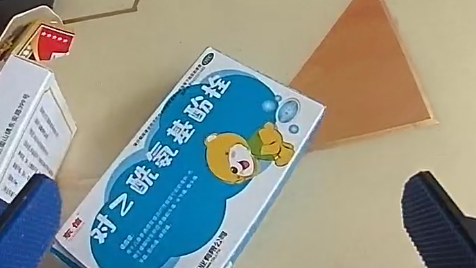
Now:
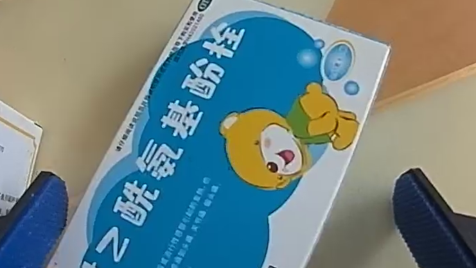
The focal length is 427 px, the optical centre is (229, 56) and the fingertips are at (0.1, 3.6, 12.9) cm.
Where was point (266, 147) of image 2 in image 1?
[232, 157]
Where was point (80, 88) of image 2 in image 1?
[110, 104]
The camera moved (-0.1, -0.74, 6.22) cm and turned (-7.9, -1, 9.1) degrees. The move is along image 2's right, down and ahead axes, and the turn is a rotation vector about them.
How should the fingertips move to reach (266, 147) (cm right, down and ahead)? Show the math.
Same point in image 1: (232, 157)
Lens distortion: small
Without the rotation = (232, 157) rotated by (7.9, 1, -9.1) degrees = (250, 94)
Shift in y = 94 - 147 = -53 px
Pixels from centre = 94 - 56 = 38 px
Depth = (focal length · move down - pixels from centre · move ahead) / shift = (427 · (-0.74) - 38 · 6.22) / (-53) = (-315.98 - 236.36) / (-53) = -552.34 / (-53) = 10.4 cm
Right of the camera = (x - centre x) · depth / focal length = (266 - 229) · 10.4 / 427 = 0.9 cm
Down from the camera = (y - centre y) · depth / focal length = (147 - 56) · 10.4 / 427 = 2.2 cm
From the fingertips = (right, down, depth) - fingertips = (0.9, 2.2, 10.4) - (0.1, 3.6, 12.9) = (0.8, -1.4, -2.5) cm
Between the fingers? no
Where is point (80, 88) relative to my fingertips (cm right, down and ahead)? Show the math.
Same point in image 1: (110, 104)
Lens distortion: small
Without the rotation = (110, 104) rotated by (7.9, 1, -9.1) degrees = (123, 62)
Shift in x = 123 - 80 = 43 px
Pixels from centre = 123 - 229 = -106 px
Depth = (focal length · move right - pixels from centre · move ahead) / shift = (427 · (-0.1) - (-106) · 6.22) / 43 = (-42.7 - (-659.32)) / 43 = 616.62 / 43 = 14.3 cm
Right of the camera ≈ -5.2 cm
Down from the camera ≈ 1.1 cm
From the fingertips = (right, down, depth) - fingertips = (-5.2, 1.1, 14.3) - (0.1, 3.6, 12.9) = (-5.3, -2.5, 1.4) cm
Between the fingers? no
